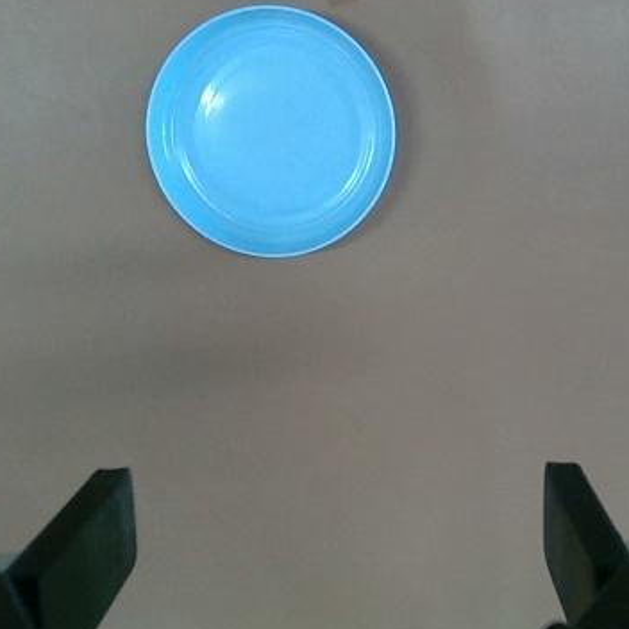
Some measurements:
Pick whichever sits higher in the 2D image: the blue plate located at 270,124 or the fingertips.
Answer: The blue plate located at 270,124 is higher in the 2D image.
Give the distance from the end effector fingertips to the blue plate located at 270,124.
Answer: Looks like 42.9cm.
